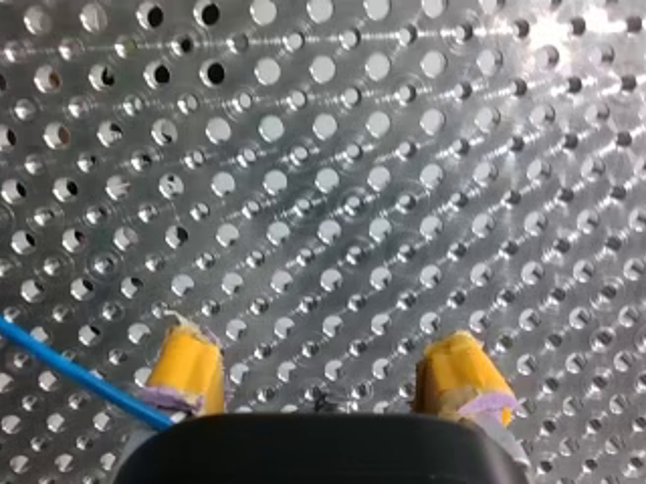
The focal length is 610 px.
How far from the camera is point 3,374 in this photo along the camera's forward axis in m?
0.253

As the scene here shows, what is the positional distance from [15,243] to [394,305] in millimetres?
152

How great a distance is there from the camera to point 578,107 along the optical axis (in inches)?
8.88

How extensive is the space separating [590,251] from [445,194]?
6.2 centimetres

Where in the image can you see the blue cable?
[9,335]

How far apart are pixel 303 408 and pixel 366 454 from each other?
7.24 inches

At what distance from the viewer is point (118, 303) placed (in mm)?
245

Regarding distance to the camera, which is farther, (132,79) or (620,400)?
(620,400)

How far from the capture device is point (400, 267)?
0.791 ft

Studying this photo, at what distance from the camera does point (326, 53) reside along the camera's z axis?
0.723 ft

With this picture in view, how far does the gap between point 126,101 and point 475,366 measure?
16.5 centimetres

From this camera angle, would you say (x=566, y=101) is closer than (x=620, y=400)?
Yes

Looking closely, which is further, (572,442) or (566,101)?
(572,442)

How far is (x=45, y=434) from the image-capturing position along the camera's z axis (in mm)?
260

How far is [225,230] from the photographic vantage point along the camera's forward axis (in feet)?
0.779

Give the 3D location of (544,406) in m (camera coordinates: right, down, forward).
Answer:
(0.094, 0.070, 0.258)

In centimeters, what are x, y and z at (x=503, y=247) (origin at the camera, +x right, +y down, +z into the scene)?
(7.1, 0.2, 24.0)

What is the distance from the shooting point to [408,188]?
0.764 feet
